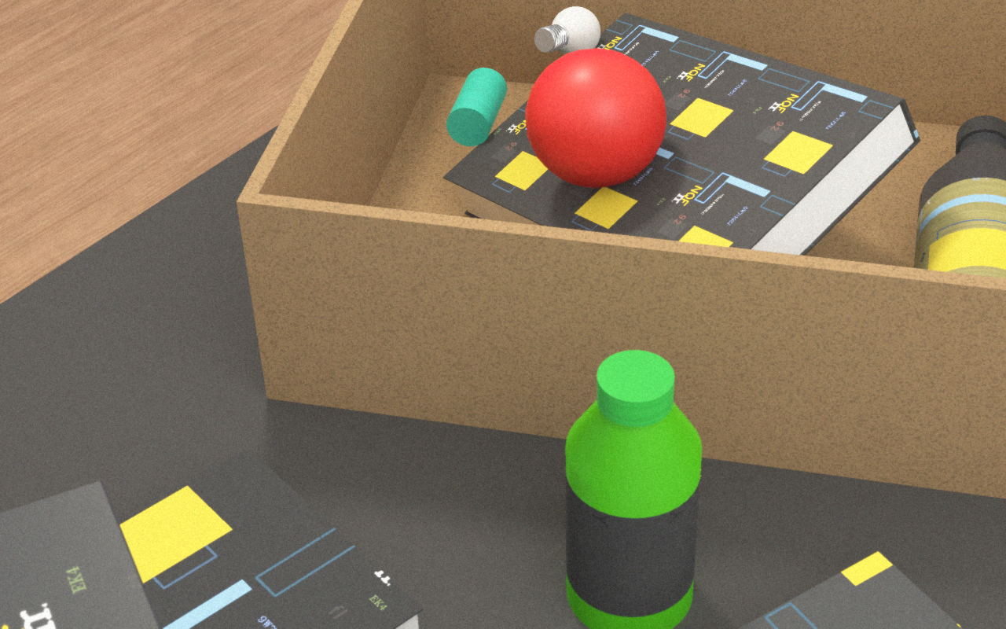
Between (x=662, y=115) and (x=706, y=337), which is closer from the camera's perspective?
(x=706, y=337)

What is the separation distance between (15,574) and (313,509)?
267mm

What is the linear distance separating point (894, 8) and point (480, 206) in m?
0.258

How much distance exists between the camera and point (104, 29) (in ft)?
7.867

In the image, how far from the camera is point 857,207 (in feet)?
3.167

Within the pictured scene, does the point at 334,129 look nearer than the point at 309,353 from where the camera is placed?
No

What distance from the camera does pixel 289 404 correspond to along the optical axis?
863 millimetres

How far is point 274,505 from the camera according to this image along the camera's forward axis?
774 millimetres

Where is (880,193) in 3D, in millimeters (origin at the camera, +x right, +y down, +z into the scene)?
(208, -66, 974)

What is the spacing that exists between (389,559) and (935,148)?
421 millimetres

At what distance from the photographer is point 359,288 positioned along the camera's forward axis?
0.806 meters

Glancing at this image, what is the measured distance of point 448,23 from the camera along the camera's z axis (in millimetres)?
1053

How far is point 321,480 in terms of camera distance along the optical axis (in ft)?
2.700

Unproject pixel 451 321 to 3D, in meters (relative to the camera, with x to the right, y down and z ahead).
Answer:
(-0.023, 0.003, 0.807)

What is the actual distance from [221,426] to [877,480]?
311 millimetres

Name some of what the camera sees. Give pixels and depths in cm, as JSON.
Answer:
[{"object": "bulb", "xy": [569, 31], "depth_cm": 95.5}, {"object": "bottle", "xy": [632, 499], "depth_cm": 69.1}]

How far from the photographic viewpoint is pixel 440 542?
79.1 cm

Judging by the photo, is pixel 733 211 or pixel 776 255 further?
pixel 733 211
